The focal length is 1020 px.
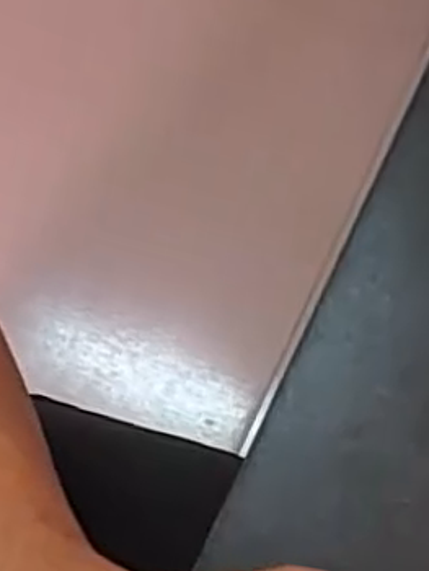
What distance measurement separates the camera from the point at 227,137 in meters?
1.652

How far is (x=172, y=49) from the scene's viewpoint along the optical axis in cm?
179.1

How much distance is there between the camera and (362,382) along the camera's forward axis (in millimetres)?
296

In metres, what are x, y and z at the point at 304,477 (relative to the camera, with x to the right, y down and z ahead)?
(0.025, 0.053, 0.286)

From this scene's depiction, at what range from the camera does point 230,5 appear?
1662mm

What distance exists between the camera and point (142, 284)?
70.72 inches

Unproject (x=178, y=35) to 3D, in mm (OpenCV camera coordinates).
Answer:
(-61, -432, 1758)

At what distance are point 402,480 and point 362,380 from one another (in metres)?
0.030

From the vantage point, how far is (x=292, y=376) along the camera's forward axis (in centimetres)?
29.5

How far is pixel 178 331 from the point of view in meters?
1.629

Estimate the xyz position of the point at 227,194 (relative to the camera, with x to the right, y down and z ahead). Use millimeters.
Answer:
(22, -144, 1625)

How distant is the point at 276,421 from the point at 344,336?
0.108 ft

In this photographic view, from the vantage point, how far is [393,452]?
11.34 inches

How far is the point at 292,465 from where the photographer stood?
0.940 ft
